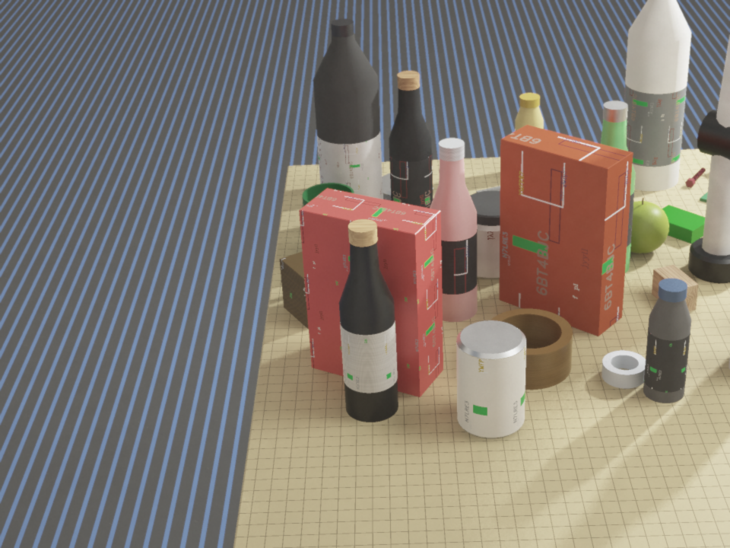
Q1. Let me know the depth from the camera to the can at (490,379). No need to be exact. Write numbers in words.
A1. one hundred twenty-nine centimetres

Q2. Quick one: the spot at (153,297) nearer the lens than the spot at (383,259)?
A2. no

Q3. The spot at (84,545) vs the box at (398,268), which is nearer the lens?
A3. the box at (398,268)

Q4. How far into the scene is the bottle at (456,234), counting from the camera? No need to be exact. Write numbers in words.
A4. one hundred forty-eight centimetres

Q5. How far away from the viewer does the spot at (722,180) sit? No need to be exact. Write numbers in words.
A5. one hundred fifty-four centimetres

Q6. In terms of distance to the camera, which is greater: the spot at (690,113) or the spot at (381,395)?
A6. the spot at (690,113)

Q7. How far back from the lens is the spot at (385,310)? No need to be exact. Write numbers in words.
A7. one hundred thirty centimetres

